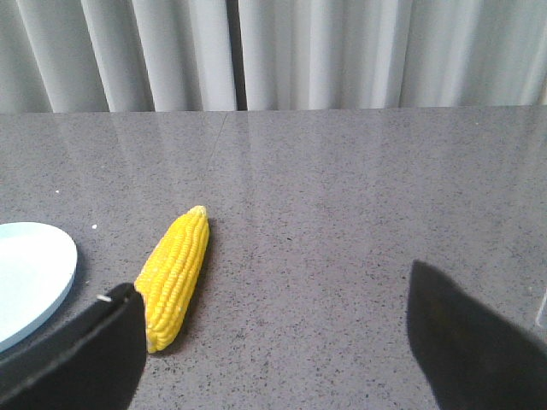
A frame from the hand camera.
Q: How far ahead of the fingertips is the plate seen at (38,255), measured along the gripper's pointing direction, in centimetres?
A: About 30.1 cm.
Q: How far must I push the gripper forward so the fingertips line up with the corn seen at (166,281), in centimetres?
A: About 21.3 cm.
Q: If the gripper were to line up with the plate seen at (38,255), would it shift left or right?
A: Left.
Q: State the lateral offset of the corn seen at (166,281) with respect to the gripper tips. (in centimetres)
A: 9.4 cm left.
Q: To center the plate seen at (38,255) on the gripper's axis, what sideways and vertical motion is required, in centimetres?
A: 25.2 cm left / 14.8 cm down.
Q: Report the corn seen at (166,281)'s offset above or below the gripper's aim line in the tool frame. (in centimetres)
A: 12.5 cm down.
